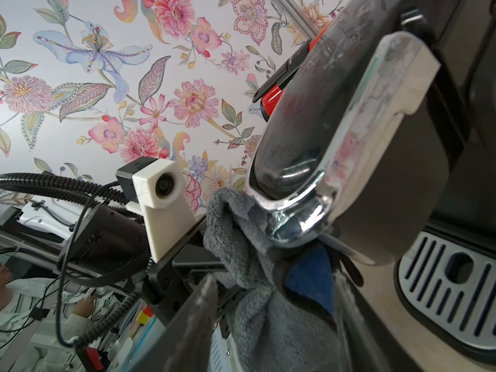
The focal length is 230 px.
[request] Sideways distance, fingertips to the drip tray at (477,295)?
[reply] Right 181 mm.
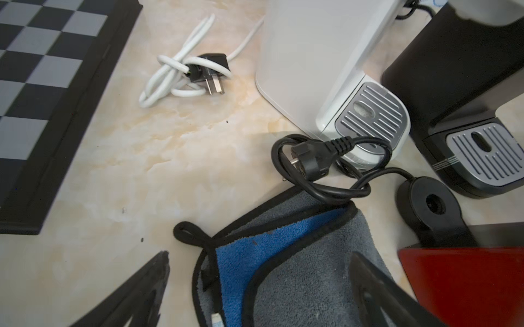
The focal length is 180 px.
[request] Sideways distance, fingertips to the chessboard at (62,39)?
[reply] Left 217 mm.
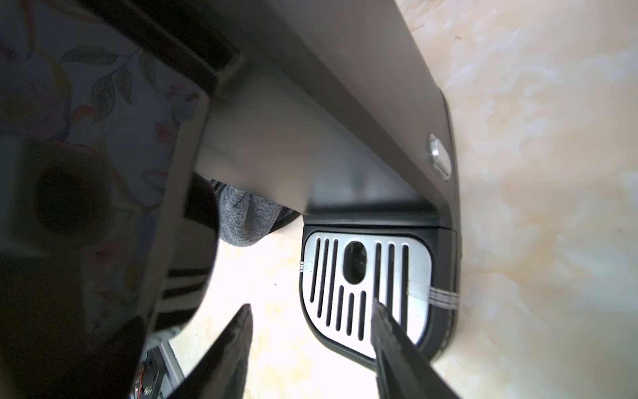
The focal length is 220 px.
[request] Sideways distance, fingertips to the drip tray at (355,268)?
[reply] Right 32 mm.
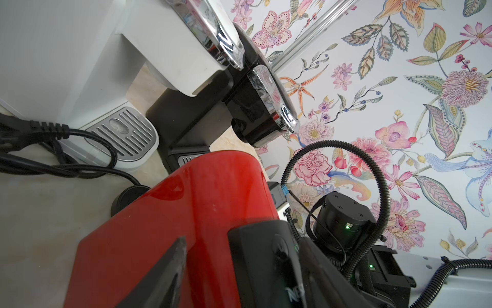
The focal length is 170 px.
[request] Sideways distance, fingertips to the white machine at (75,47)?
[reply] Left 151 mm.
